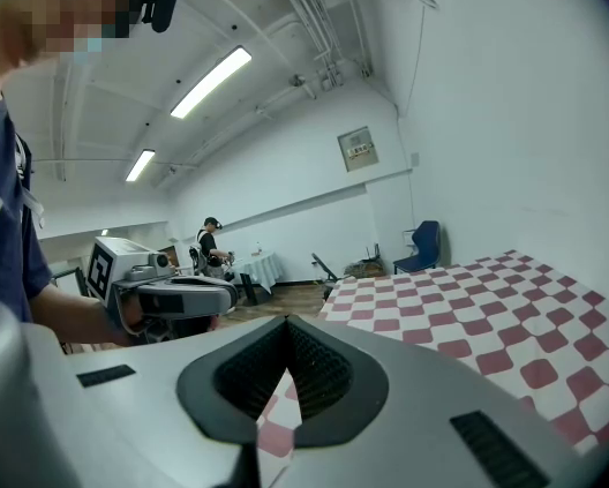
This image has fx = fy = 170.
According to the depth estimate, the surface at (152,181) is 350 cm from the camera.
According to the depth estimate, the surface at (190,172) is 345 cm from the camera.
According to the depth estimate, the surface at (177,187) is 377 cm from the camera.
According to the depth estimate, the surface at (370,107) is 198 cm from the camera.
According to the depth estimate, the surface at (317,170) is 248 cm from the camera.
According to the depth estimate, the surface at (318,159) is 244 cm from the camera.
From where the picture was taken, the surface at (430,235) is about 163 cm away.
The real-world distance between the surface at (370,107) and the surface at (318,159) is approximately 107 cm.
